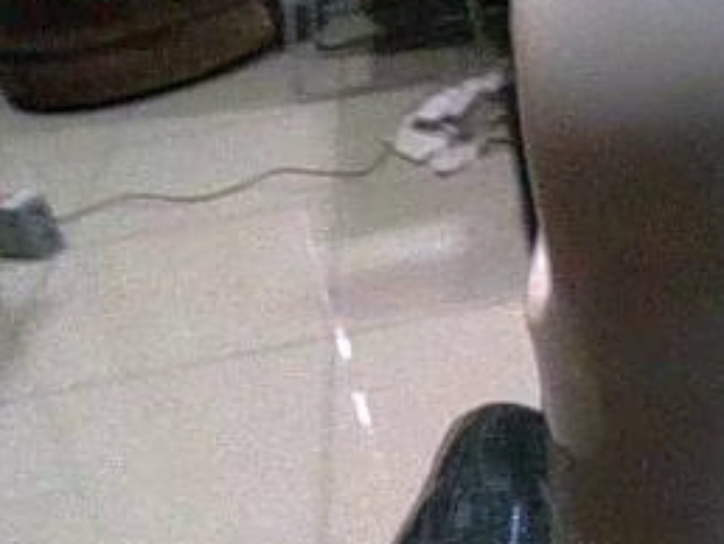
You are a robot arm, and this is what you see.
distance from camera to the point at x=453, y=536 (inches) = 2.5
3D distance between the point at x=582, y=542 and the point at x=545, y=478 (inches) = 0.2
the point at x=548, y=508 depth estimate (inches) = 2.6
